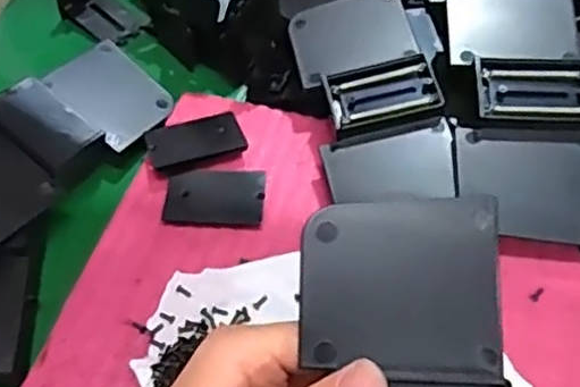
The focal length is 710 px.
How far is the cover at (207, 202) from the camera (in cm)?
39.7
